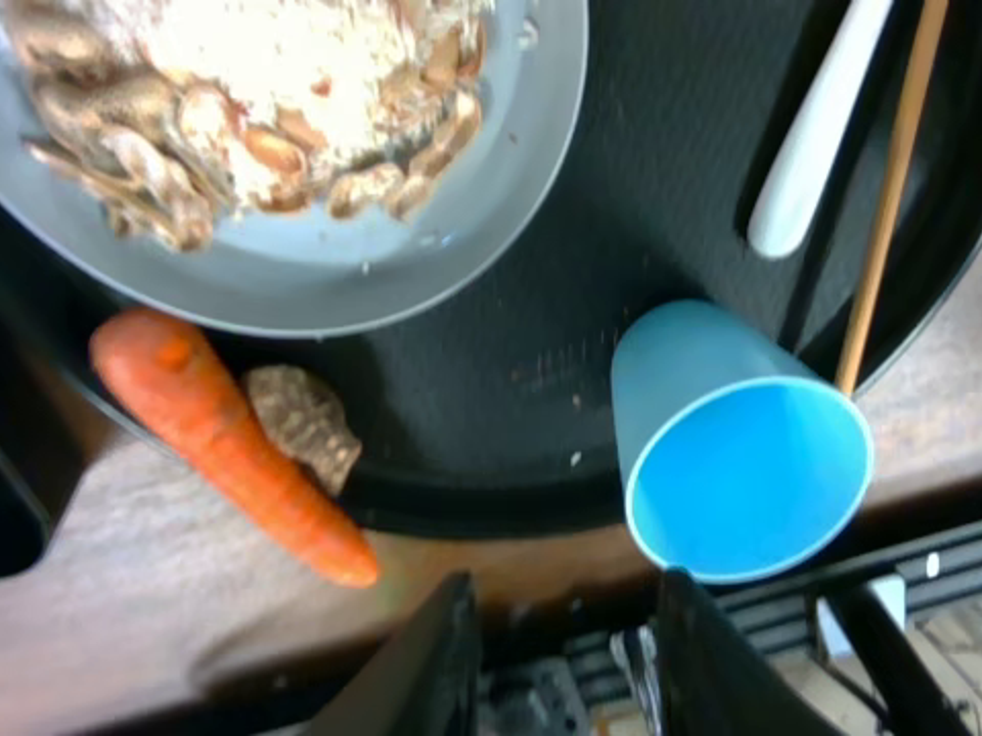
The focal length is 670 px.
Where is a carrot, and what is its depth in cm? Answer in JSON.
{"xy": [156, 364], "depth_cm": 21.4}
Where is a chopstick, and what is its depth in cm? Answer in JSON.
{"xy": [925, 72], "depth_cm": 21.9}
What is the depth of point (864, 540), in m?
0.336
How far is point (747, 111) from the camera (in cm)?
23.0
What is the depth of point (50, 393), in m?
0.248
